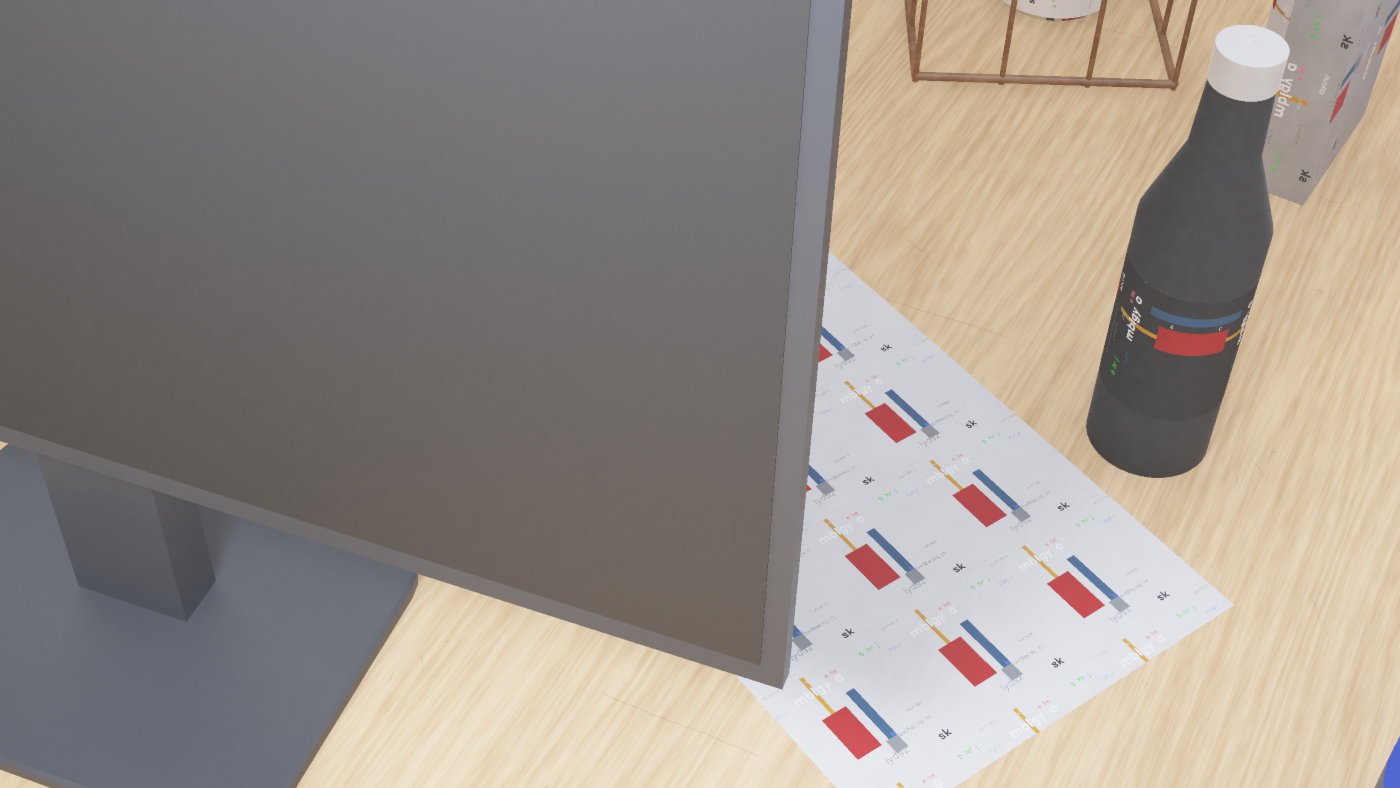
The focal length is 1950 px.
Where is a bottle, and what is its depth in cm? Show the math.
Location: (1191, 271)
Edge pixels: (1132, 231), (1261, 270)
Size in the image = √((1261 - 1132)² + (270 - 231)²) = 135 px
True size ≈ 5.8 cm
Depth = focal length · true size / size in the image = 1950 · 5.8 / 135 = 83.8 cm
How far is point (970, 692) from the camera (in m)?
0.850
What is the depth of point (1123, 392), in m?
0.916
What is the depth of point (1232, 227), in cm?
83.7
